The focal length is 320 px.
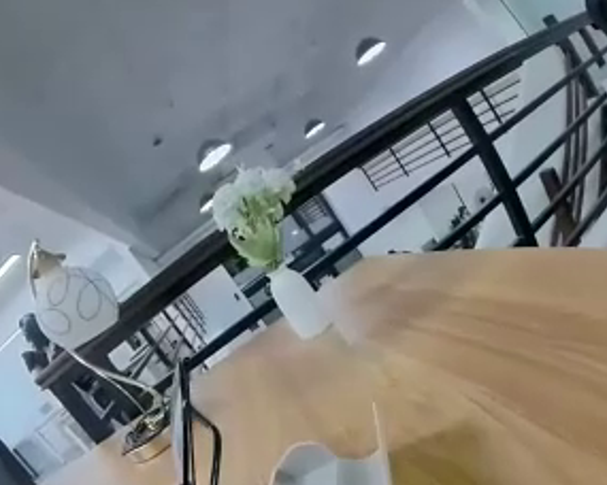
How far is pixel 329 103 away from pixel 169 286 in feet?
20.94

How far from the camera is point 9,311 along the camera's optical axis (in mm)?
3660

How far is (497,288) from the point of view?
0.36 metres

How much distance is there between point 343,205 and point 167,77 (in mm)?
5030

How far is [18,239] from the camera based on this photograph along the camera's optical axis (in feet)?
12.26

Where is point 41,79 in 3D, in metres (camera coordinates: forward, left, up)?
(2.311, 2.138, 1.666)

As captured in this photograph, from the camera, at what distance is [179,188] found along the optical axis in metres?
5.70

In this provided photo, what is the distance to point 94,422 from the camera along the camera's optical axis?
0.68 meters

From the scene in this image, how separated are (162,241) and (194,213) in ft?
2.73

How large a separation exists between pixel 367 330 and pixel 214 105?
16.959 ft

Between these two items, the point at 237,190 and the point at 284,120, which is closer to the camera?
the point at 237,190

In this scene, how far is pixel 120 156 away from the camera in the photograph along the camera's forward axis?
157.36 inches

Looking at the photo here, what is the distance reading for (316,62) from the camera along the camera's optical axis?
18.458 ft

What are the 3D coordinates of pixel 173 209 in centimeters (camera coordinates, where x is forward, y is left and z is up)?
(589.7, 237.4, 71.2)

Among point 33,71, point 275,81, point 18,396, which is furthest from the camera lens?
point 275,81

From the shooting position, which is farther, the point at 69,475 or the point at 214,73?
the point at 214,73

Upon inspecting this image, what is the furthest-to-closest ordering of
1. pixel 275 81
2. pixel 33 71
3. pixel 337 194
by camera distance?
pixel 337 194 → pixel 275 81 → pixel 33 71

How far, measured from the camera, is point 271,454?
10.85 inches

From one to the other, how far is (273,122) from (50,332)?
659.9cm

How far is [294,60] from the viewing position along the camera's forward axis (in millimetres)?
5390

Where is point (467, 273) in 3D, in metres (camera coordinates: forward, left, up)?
(0.429, -0.213, -0.031)

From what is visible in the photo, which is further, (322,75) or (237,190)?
(322,75)

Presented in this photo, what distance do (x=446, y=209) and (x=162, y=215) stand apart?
4862mm
